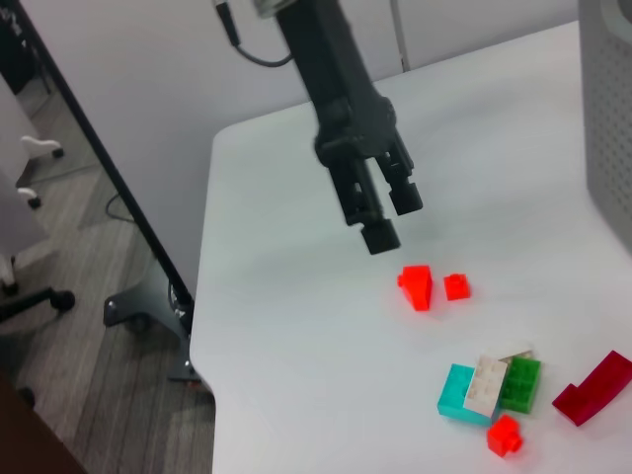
Q: Please estimate the real-world length of the green block seen at [520, 380], taking its longest visible dimension.
A: 3.2 cm
Q: Grasp planning: width of the bright red block seen at [504, 438]?
A: 2.0 cm
Q: For this image, determine the depth of the green block seen at [520, 380].
A: 34.2 cm
